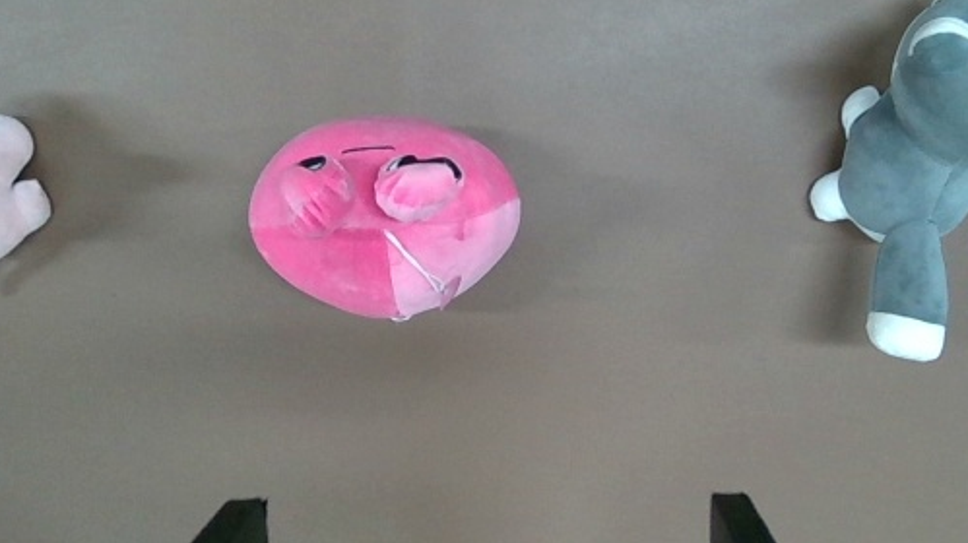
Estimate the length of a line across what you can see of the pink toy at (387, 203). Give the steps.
Real span ≈ 13.9 cm
Endpoints: (352, 310), (415, 120)
Span in the image = √((415 − 352)² + (310 − 120)²) = 200 px
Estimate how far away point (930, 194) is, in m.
0.527
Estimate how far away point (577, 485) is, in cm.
66.5
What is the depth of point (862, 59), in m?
0.602
